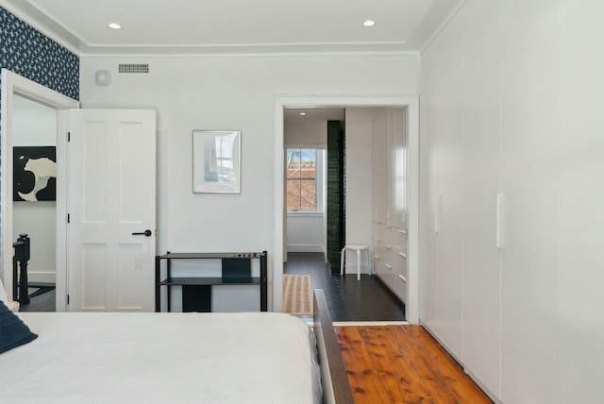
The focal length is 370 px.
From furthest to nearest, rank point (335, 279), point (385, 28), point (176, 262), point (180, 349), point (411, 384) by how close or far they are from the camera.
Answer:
point (335, 279) → point (176, 262) → point (385, 28) → point (411, 384) → point (180, 349)

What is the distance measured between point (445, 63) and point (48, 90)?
328cm

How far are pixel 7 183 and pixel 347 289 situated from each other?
3746 millimetres

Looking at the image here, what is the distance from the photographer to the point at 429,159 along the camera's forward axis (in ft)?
10.6

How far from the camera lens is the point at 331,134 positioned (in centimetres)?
657

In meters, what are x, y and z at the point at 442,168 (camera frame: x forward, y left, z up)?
(2.96, -1.13, 0.27)

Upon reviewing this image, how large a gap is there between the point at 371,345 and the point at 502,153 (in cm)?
187

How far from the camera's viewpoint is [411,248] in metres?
3.56

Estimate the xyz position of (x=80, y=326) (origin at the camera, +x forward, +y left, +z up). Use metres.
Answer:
(1.73, 1.04, -0.58)

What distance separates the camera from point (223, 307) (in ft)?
11.8

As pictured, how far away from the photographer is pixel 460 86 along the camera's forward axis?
8.59 ft

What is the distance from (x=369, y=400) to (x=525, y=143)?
170 centimetres

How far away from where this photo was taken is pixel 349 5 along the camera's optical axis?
8.77ft

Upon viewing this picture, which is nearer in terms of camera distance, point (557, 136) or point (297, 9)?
point (557, 136)

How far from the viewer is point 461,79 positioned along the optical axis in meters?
2.60

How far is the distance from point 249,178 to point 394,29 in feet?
6.06

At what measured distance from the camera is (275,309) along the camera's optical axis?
3.56 metres

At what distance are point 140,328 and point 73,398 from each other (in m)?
0.61

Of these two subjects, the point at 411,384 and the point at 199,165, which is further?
the point at 199,165

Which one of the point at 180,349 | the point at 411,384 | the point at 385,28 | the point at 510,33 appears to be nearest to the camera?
the point at 180,349

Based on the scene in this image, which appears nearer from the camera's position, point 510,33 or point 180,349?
point 180,349

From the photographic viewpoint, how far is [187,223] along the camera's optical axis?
3588 millimetres

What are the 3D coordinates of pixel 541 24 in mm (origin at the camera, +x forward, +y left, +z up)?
(1734, -1129, 840)
